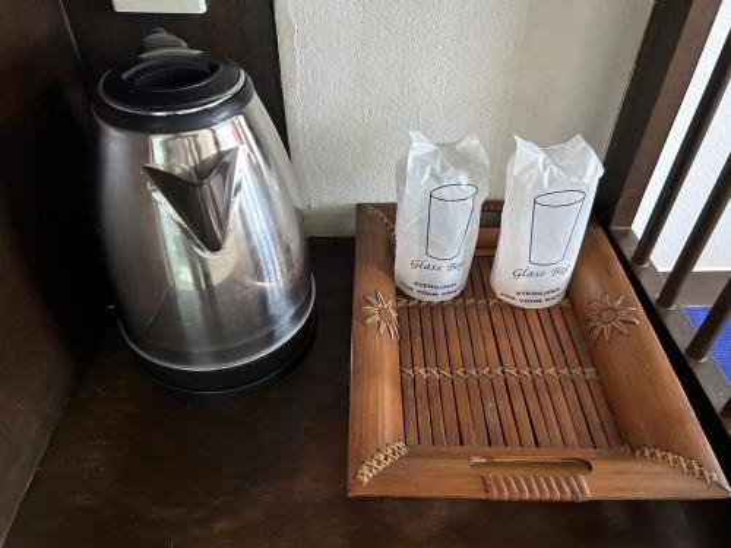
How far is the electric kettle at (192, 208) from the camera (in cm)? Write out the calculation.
Opposite edges: (164, 29), (224, 390)
Actual span ≈ 33.2 cm
Span in the image = √((224 - 164)² + (390 - 29)²) = 366 px
Focal length ≈ 560 px
Distance from the camera = focal length × actual span / span in the image = 560 × 33.2 / 366 = 50.8 cm
